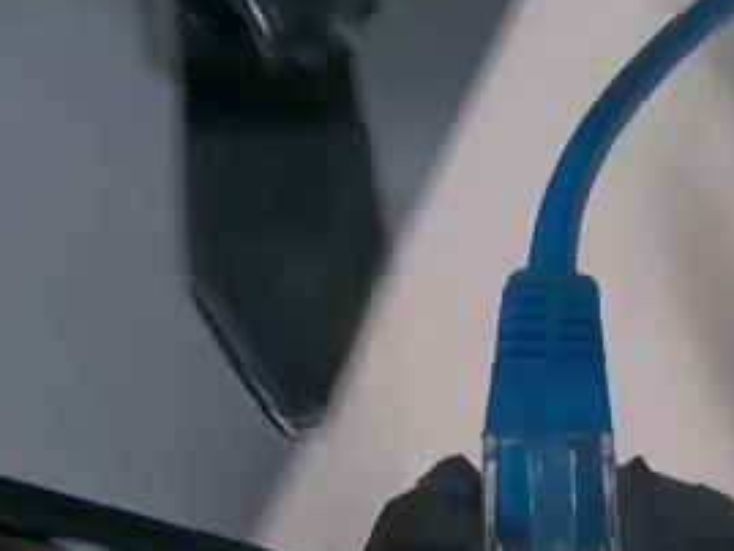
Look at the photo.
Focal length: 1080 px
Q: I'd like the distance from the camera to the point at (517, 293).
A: 10.9 cm
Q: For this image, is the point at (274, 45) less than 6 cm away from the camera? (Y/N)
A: N
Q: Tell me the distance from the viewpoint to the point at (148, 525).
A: 35.6 cm
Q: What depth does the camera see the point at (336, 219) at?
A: 14.0 cm
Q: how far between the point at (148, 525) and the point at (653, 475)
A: 29.0 cm
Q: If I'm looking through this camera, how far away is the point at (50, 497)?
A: 35.1 cm
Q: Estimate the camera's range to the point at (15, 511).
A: 34.2 cm
